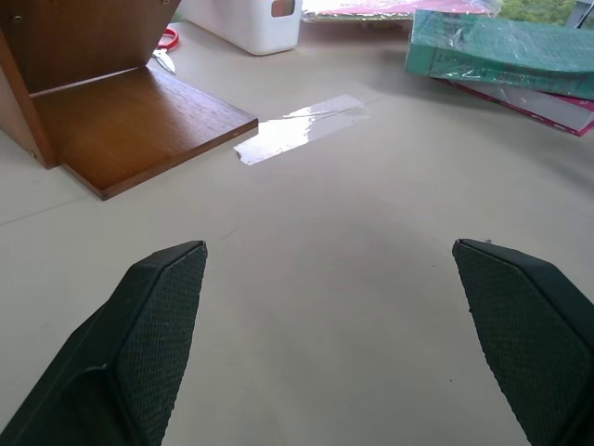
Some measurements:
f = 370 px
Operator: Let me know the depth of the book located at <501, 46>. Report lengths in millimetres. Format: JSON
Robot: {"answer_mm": 392}
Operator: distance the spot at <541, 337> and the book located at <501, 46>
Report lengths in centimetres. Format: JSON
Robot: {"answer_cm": 42.7}
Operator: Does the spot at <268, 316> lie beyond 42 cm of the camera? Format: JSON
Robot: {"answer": false}
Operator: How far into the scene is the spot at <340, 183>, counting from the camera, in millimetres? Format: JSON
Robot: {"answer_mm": 284}
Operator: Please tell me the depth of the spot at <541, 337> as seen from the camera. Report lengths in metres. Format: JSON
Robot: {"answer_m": 0.067}
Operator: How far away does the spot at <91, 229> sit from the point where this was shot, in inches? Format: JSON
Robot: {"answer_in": 9.0}
